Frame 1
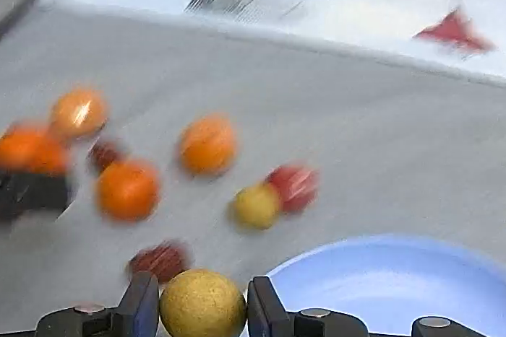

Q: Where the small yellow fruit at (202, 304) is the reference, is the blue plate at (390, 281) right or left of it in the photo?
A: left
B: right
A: B: right
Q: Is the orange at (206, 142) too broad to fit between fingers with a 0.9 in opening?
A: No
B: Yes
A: B: Yes
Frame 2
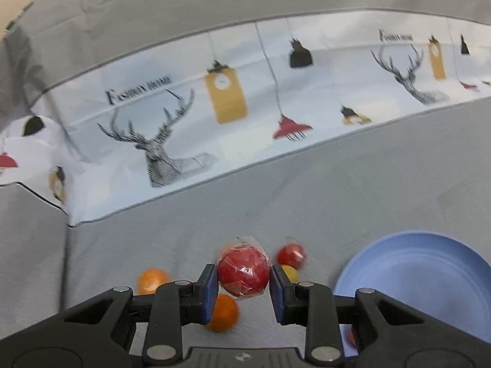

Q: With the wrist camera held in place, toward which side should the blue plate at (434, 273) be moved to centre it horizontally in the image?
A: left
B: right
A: A: left
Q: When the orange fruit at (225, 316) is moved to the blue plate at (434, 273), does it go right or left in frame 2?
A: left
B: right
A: B: right
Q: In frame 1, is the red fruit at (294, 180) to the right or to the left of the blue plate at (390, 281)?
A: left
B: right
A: A: left
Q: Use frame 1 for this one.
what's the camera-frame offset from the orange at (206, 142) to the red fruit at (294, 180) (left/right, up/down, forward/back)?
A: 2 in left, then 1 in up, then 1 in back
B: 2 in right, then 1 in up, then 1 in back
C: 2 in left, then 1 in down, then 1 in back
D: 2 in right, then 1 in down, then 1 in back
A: D: 2 in right, then 1 in down, then 1 in back
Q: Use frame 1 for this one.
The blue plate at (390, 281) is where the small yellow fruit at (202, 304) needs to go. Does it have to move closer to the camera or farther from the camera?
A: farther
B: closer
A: A: farther
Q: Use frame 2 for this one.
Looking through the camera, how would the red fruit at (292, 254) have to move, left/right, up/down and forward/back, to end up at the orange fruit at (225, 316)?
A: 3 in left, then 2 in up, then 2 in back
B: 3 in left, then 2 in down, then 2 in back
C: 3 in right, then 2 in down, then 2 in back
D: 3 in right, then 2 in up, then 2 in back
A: B: 3 in left, then 2 in down, then 2 in back
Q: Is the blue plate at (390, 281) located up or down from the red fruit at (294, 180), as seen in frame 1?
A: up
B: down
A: B: down
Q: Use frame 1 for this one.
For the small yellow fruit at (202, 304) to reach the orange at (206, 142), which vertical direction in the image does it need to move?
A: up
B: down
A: A: up
